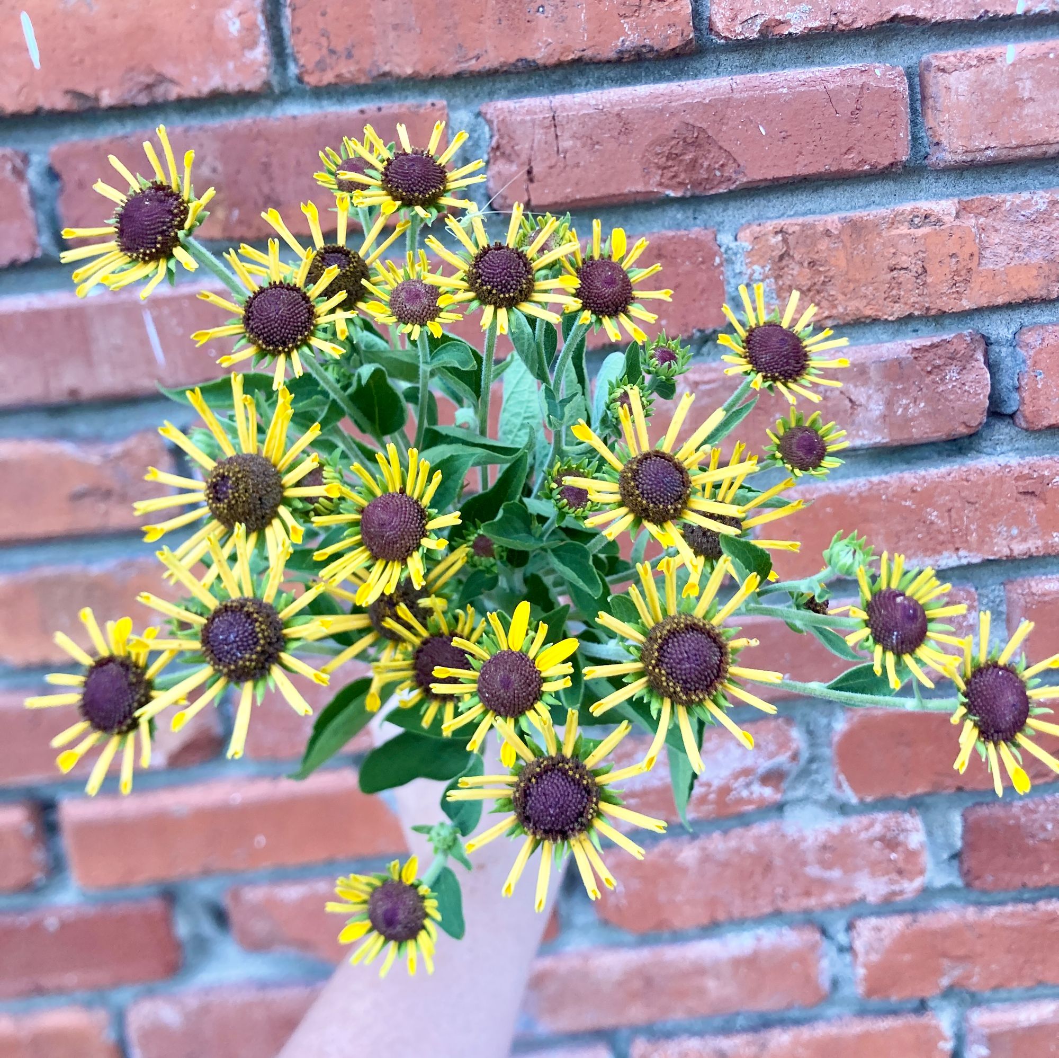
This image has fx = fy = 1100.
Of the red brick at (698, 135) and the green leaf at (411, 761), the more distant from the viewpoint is the red brick.
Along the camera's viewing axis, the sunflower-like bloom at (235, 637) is 12.6 inches out.
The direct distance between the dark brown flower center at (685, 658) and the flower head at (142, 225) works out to 8.1 inches.
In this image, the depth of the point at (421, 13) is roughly 18.3 inches.
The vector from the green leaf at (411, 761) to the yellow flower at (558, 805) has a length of 3.1 inches.
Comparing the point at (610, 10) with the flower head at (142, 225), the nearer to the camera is the flower head at (142, 225).
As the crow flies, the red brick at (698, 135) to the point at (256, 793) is 15.0 inches.
